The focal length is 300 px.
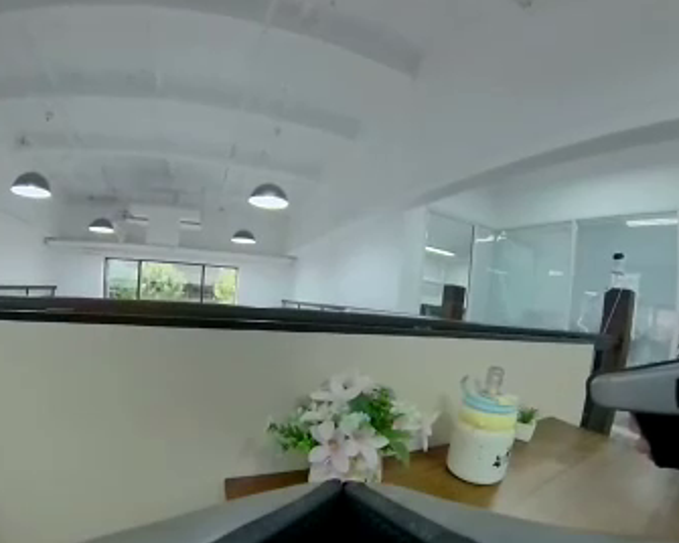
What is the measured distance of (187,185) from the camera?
199.36 inches

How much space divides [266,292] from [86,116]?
385.3 cm

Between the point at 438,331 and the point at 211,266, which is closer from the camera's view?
the point at 438,331

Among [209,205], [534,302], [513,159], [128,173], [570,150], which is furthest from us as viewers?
[209,205]

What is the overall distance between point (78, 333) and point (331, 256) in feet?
15.38

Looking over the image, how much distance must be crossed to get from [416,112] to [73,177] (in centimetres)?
524.7

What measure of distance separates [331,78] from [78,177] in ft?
14.08

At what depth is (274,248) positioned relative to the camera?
5.57 m

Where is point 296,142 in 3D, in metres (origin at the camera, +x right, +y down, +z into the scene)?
(-0.611, -1.906, 4.444)

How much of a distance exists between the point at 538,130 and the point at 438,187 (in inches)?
42.97

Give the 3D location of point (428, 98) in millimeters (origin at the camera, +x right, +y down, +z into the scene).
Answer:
(947, -1903, 3151)

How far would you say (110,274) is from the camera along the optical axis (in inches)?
181.72

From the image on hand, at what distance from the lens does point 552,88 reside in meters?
1.88

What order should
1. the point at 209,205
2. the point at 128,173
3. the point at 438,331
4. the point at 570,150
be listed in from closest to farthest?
the point at 438,331 < the point at 570,150 < the point at 128,173 < the point at 209,205

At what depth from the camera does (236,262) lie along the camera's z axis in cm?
525.8

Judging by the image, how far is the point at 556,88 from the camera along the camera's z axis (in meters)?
1.85

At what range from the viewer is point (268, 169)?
15.865ft

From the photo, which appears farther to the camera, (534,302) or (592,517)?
(534,302)

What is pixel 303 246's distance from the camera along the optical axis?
214.21 inches

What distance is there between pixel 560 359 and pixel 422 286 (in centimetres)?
281.2

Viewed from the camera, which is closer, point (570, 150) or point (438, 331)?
point (438, 331)

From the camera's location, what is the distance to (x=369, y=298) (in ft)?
13.35

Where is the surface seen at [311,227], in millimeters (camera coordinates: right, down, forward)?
(-493, -773, 5409)
